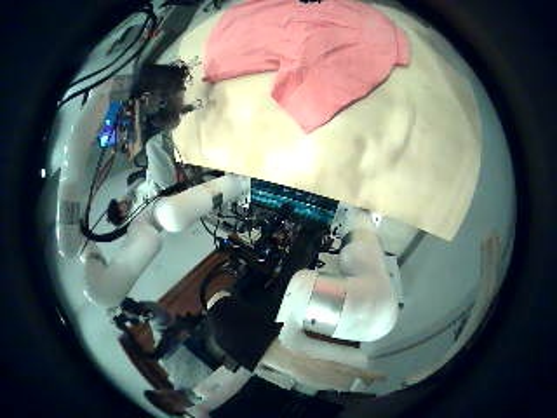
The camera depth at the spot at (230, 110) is 34.9 cm.
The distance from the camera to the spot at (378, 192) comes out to 26.7 cm.
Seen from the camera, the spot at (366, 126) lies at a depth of 22.1 cm.
